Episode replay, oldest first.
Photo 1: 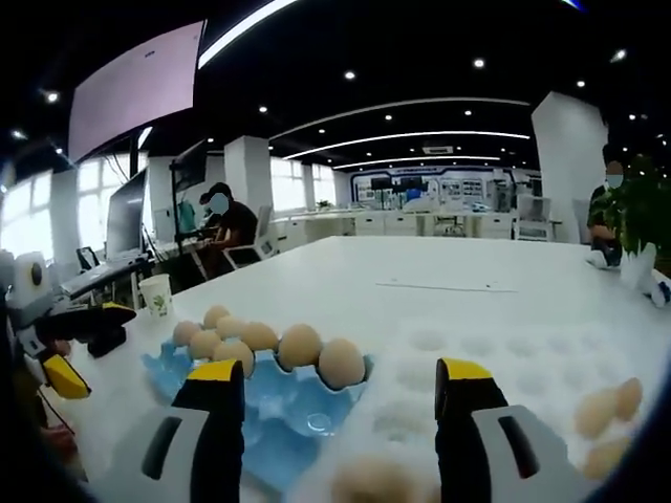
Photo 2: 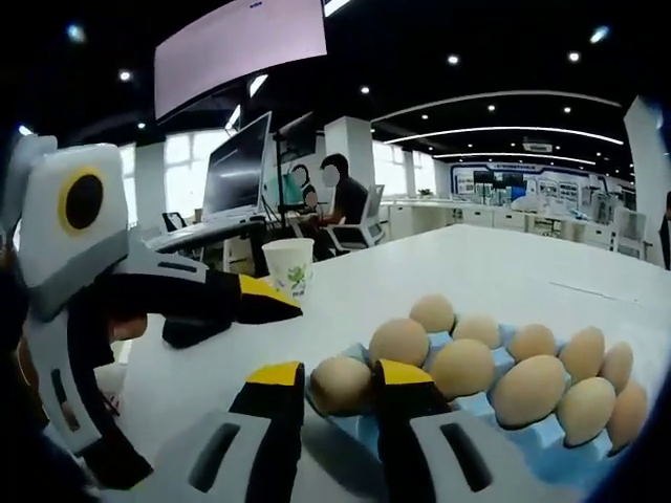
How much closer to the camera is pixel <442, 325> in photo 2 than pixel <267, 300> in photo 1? 26.5 centimeters
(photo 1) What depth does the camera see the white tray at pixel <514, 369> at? 12.9 centimeters
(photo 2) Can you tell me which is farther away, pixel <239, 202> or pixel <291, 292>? Pixel <239, 202>
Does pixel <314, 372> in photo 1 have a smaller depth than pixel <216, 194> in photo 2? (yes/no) Yes
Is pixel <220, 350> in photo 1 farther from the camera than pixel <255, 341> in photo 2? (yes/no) No
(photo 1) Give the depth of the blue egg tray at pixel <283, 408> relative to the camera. 13.0 centimeters
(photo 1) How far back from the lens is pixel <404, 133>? 441.9 centimeters
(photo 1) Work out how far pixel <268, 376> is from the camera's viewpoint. 17.1 centimeters
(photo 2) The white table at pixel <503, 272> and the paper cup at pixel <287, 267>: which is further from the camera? The white table
